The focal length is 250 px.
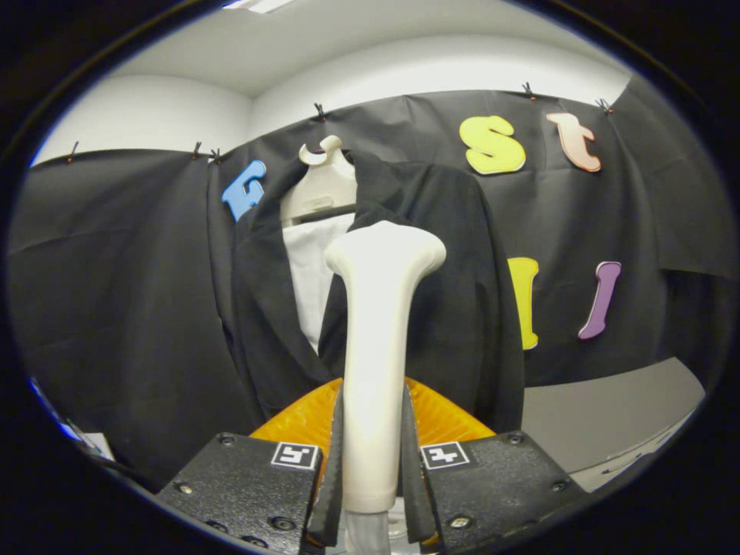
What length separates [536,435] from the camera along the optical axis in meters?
0.253

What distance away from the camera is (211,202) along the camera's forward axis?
930 millimetres

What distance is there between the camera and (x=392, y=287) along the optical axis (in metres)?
0.137

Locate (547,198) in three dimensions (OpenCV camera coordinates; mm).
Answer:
(520, -270, 554)

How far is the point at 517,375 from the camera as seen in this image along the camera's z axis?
9.66 inches

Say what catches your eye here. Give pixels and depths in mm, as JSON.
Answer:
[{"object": "black jacket", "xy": [446, 308], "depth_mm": 259}, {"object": "garment steamer", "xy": [375, 362], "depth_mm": 116}]

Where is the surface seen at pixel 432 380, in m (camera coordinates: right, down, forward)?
(0.071, 0.135, 0.255)

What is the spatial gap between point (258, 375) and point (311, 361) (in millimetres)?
134

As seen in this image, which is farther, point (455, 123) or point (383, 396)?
point (455, 123)

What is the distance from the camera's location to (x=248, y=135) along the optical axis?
3.603 ft

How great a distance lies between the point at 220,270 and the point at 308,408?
1037mm

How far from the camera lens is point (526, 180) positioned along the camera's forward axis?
1.883 ft

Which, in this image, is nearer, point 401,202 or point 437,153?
point 401,202

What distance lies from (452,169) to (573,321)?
0.663 m

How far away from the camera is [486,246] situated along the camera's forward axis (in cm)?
25.8

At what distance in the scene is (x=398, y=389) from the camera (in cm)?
11.0

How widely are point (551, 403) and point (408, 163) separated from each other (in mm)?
548
